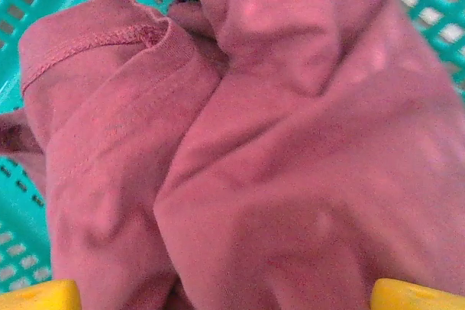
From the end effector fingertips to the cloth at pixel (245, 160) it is 0.046 meters.
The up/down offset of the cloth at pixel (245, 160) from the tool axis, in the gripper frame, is 0.031 meters up.
